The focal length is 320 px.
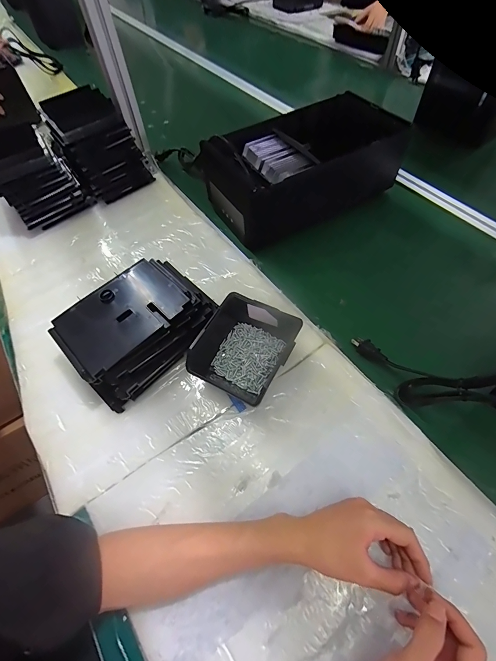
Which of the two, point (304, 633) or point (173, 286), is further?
point (173, 286)

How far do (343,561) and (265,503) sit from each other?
107mm

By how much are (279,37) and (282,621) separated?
1.79m

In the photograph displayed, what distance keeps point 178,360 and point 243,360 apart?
0.10 meters

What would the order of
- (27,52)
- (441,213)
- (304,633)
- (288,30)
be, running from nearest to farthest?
(304,633)
(441,213)
(27,52)
(288,30)

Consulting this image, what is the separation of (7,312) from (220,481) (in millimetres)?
475

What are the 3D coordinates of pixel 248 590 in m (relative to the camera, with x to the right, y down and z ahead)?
(0.001, 0.279, 0.348)

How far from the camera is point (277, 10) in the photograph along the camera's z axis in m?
1.37

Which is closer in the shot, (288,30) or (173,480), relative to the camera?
(173,480)

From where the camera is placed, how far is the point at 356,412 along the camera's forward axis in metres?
0.43

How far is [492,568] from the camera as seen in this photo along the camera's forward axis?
13.43 inches

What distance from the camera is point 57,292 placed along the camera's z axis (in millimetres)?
600

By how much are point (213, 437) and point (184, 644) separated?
20.7 centimetres

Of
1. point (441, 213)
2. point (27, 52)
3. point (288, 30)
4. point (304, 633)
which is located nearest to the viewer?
point (304, 633)

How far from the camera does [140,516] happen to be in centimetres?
39.1

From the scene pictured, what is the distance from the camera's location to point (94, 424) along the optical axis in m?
0.46

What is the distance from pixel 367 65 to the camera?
1.09 meters

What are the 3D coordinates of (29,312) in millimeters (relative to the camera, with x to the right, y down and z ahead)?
(-386, -31, 573)

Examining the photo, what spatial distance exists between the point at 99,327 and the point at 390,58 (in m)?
1.23

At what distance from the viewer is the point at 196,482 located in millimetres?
408

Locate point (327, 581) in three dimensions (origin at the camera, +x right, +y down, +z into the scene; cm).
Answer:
(8.5, 26.6, 34.5)

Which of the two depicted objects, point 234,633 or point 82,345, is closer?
point 234,633

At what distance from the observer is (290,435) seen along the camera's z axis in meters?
0.43
